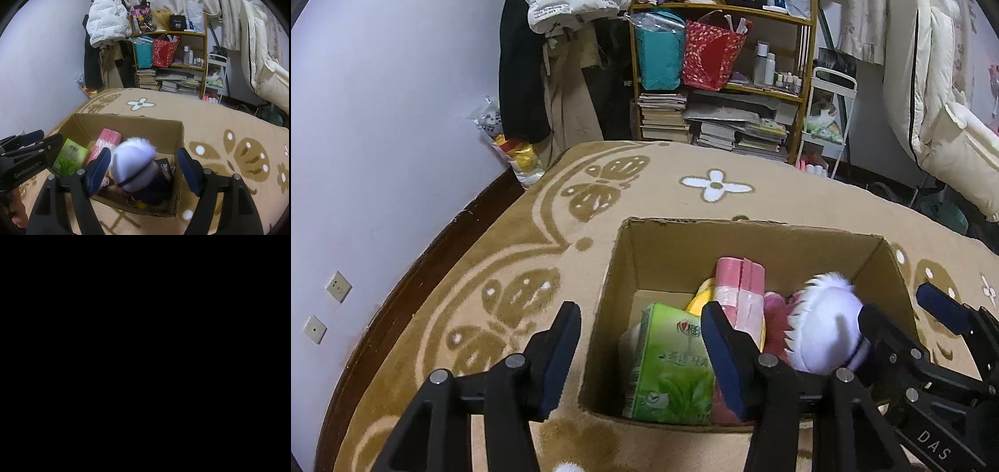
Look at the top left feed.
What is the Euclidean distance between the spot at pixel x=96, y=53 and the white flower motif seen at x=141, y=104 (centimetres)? Roughly 84.0 cm in a straight line.
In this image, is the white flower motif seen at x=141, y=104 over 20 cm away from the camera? yes
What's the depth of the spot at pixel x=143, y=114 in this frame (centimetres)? The spot at pixel x=143, y=114 sits about 37.5 cm away.
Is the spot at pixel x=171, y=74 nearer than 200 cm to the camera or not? yes
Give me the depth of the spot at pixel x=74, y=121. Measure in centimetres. Somewhere near 23.4 cm.
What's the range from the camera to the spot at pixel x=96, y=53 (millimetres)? The depth is 854 mm.
